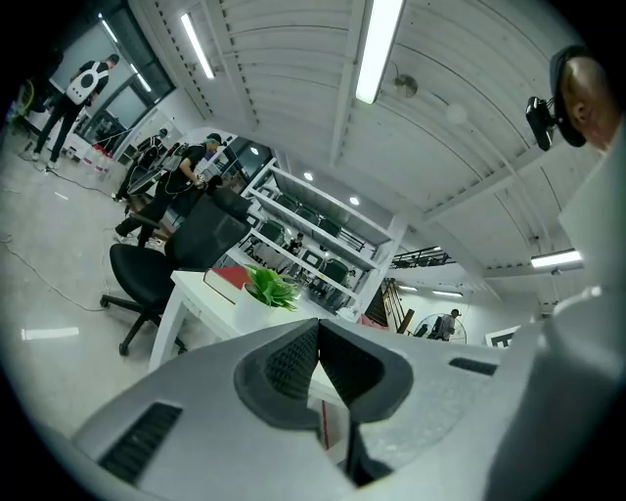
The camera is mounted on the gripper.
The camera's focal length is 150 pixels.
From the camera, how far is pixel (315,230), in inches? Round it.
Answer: 65 in
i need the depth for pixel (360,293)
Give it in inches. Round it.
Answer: 76 in
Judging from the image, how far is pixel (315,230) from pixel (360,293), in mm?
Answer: 1062 mm
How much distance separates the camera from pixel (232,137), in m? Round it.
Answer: 3.74 m
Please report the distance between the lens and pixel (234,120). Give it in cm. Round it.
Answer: 246 cm
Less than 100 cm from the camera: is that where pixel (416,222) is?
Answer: no
